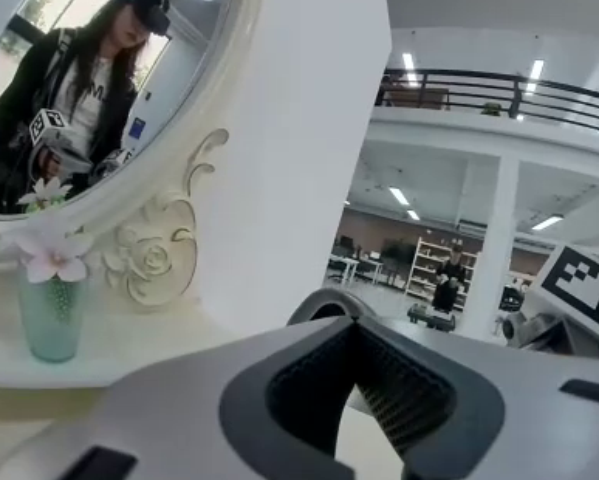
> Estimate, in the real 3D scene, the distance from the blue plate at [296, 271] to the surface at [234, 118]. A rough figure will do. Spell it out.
Blue plate not found.
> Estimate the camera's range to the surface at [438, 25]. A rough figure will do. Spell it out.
Two hundred thirty-two centimetres.
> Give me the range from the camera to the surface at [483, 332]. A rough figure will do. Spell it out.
One hundred eighty centimetres.
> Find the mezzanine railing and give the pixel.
[534, 101]
